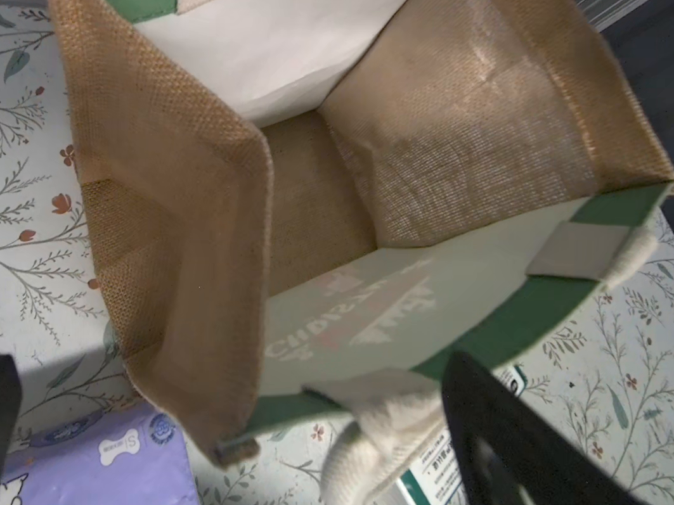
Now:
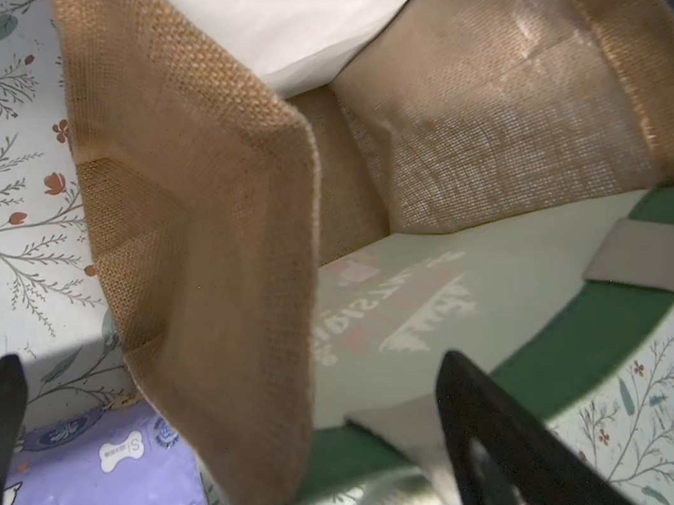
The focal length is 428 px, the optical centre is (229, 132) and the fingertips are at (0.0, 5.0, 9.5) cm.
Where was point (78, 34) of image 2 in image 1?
[80, 68]
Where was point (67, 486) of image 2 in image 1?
[69, 477]
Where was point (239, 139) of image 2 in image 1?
[213, 152]
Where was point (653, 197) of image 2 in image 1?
[593, 202]
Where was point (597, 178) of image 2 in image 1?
[550, 188]
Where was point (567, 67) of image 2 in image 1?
[520, 88]
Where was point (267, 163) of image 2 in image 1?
[237, 172]
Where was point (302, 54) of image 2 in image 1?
[284, 82]
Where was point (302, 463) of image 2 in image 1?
[251, 404]
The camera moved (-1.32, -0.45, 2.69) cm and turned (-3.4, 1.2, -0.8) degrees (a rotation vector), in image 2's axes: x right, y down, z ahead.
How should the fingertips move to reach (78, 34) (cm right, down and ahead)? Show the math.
In image 1: (80, 68)
Lens distortion: small, but non-square pixels can throw off triangulation
Depth ≈ 14.7 cm
Right of the camera ≈ -5.2 cm
Down from the camera ≈ -3.2 cm
Offset = (right, down, depth) - fingertips = (-5.2, -3.2, 14.7) - (0.0, 5.0, 9.5) = (-5.2, -8.2, 5.2) cm
If I closed now, would that point be between the fingertips? no
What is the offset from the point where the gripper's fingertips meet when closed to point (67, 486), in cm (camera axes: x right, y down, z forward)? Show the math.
In image 1: (69, 477)
Lens distortion: small
With the camera's turn undone = (69, 477) rotated by (3.4, -1.2, 0.8) degrees = (62, 437)
Disparity in y = 437 - 486 = -49 px
Pixels from centre = 437 - 132 = 305 px
Depth = (focal length × move down - pixels from centre × move ahead) / disparity = (428 × (-0.45) - 305 × 2.69) / (-49) = (-192.6 - 820.45) / (-49) = -1013.05 / (-49) = 20.7 cm
Right of the camera ≈ -7.8 cm
Down from the camera ≈ 16.1 cm
Offset = (right, down, depth) - fingertips = (-7.8, 16.1, 20.7) - (0.0, 5.0, 9.5) = (-7.8, 11.1, 11.2) cm
If I closed now, would that point be between the fingertips? no
